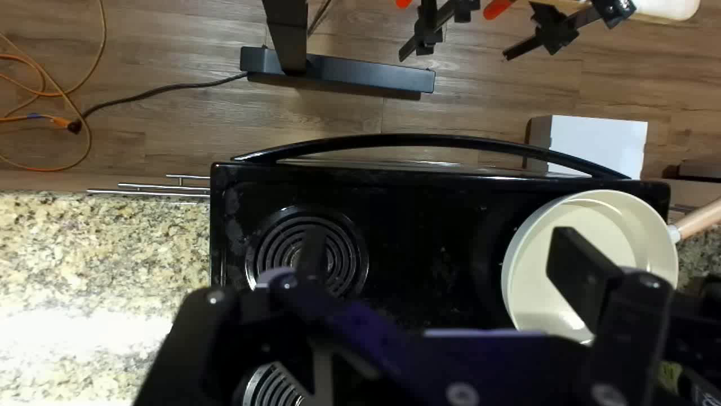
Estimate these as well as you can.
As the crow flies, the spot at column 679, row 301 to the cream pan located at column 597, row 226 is 0.65 meters.
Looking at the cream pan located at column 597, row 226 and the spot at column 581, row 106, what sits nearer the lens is the cream pan located at column 597, row 226.
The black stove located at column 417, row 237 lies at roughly 0.66 meters from the camera.
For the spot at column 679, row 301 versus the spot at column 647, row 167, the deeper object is the spot at column 647, row 167.
